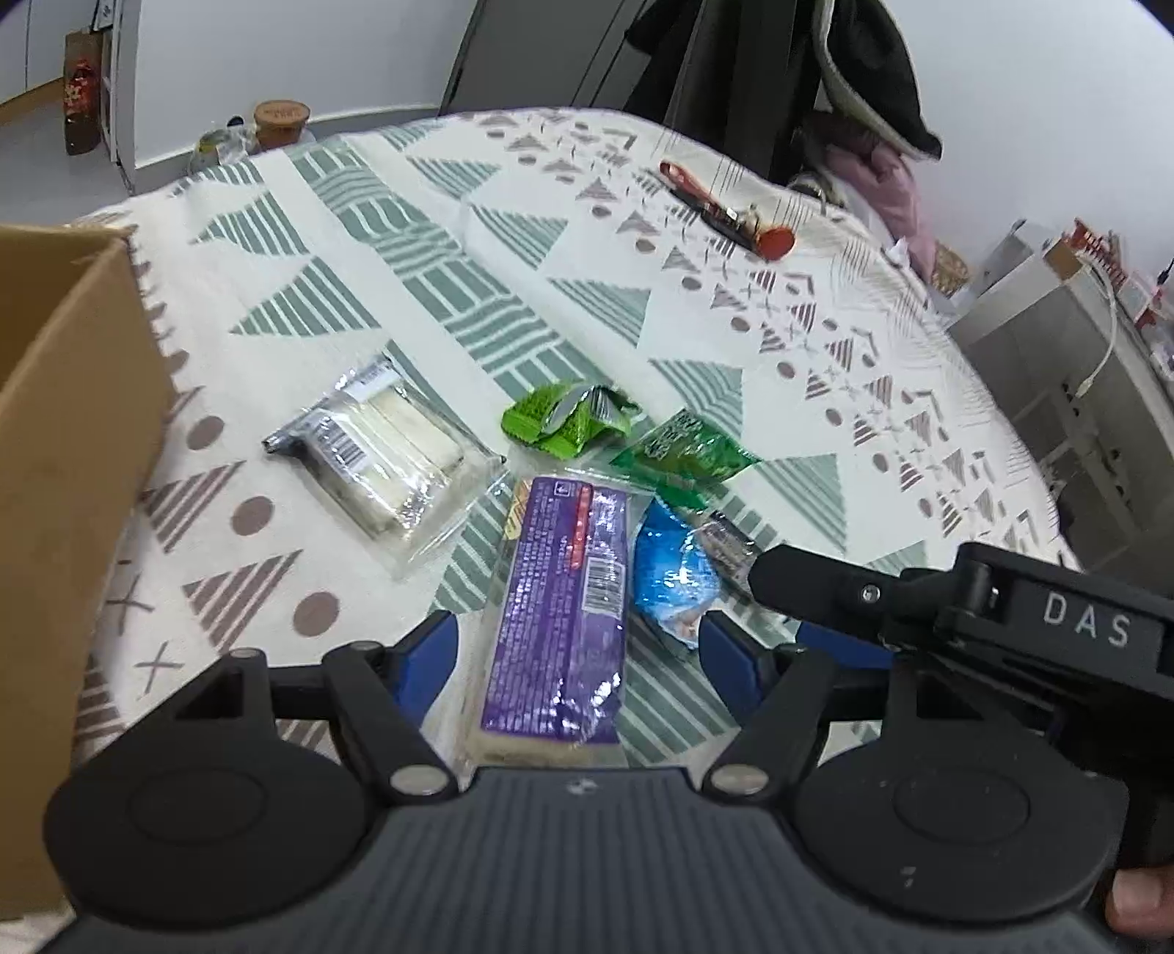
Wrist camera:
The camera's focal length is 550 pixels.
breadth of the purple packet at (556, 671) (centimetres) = 4.1
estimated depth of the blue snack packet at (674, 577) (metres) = 0.201
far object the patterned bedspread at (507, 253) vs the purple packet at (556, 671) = patterned bedspread
